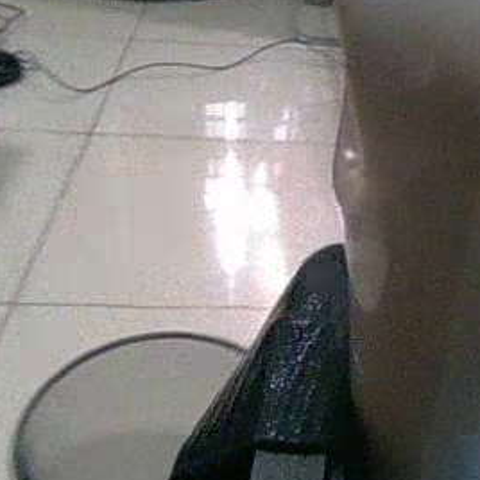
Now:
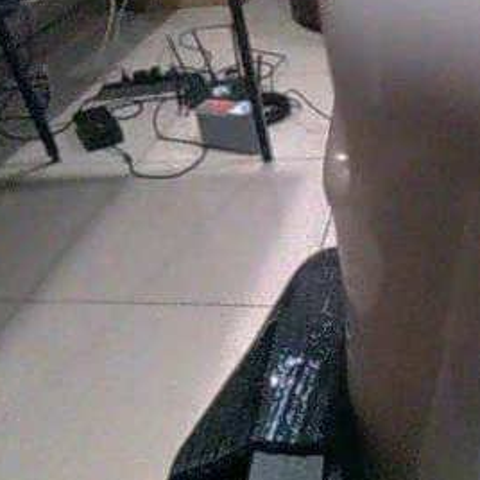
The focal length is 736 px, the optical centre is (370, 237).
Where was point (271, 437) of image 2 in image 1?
on the gripper
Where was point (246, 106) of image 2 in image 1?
out of view
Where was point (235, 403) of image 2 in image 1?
on the gripper
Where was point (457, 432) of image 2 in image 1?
on the gripper
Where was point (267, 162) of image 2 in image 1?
out of view
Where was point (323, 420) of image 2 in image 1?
on the gripper
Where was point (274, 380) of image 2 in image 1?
on the gripper
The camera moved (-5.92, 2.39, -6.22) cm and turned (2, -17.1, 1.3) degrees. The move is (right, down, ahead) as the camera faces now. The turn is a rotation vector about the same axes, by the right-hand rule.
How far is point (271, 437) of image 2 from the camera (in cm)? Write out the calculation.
In image 1: it moves with the camera, so can't triangulate
Estimated depth ≈ 6.1 cm
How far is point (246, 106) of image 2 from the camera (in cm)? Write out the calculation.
In image 1: out of view, so can't triangulate
Estimated depth ≈ 154.8 cm
